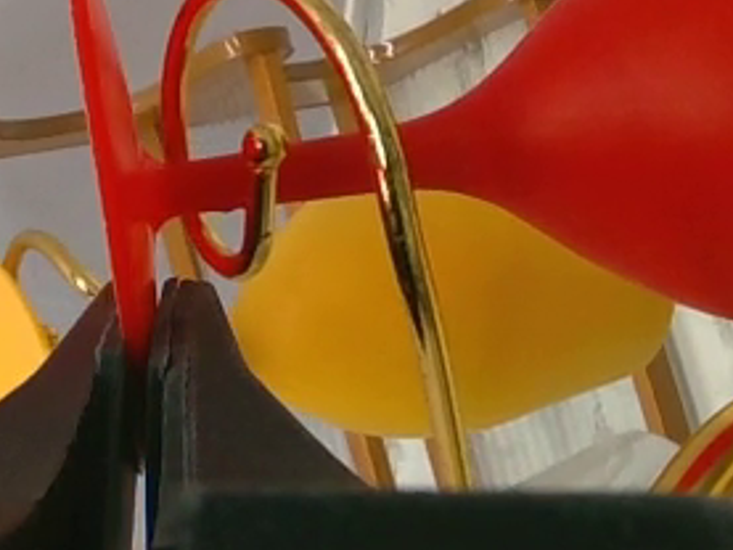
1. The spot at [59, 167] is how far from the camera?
545 mm
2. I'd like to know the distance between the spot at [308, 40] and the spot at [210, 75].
189 mm
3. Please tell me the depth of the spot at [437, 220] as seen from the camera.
255 mm
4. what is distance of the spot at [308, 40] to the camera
650 mm
